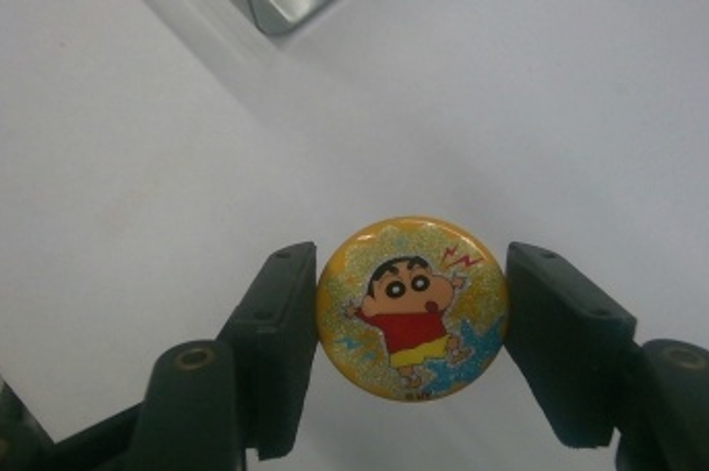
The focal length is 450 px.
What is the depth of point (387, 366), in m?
0.09
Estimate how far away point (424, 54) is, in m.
0.18
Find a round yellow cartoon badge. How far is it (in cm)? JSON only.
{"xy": [410, 300], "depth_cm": 8.3}
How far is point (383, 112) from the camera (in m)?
0.18
